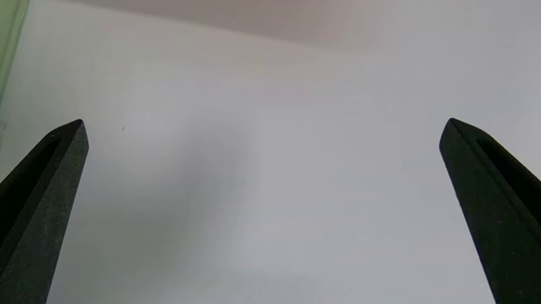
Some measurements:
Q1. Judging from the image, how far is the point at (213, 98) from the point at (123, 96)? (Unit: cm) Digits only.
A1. 5.4

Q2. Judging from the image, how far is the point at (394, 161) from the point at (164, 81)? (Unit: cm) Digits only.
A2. 15.4

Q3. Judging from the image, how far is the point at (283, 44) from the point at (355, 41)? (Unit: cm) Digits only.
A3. 5.4

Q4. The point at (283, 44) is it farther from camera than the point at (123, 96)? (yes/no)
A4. yes

